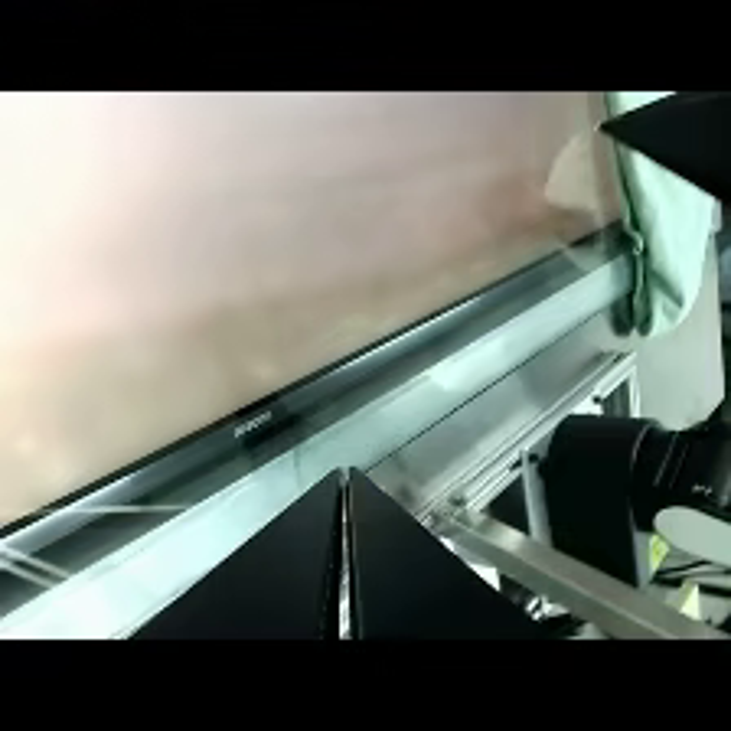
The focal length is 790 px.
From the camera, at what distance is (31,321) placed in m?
0.344

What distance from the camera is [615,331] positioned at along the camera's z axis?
792 millimetres

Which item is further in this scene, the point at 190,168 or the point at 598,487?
the point at 598,487

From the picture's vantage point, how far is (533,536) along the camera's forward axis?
0.638m

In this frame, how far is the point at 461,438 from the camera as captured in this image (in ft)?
1.918

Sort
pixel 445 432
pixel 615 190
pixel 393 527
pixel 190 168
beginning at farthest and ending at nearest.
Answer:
pixel 615 190 > pixel 445 432 > pixel 190 168 > pixel 393 527

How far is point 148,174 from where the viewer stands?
1.268 feet

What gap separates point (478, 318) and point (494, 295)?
0.118 feet

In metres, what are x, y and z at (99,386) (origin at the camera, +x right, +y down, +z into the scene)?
(-0.114, 0.004, 0.372)

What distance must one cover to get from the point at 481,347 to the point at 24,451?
359 millimetres

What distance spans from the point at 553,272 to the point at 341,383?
1.002 feet

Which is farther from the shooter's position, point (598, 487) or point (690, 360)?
point (690, 360)

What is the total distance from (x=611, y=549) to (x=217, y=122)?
44.0cm

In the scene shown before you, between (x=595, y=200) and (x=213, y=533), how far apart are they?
544 millimetres

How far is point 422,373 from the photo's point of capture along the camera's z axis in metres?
0.545

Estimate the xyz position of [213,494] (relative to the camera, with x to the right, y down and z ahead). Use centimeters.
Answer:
(-6.6, 6.1, 41.1)

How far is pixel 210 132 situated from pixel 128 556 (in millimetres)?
320

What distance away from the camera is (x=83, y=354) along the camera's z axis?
36.4 centimetres

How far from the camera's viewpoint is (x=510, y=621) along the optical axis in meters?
0.102

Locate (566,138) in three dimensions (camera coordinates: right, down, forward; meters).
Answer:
(0.205, -0.218, 0.713)

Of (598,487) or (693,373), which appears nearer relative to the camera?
(598,487)

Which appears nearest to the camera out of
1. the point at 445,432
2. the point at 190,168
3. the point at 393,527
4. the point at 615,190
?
the point at 393,527

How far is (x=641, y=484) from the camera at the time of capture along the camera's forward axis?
595 millimetres
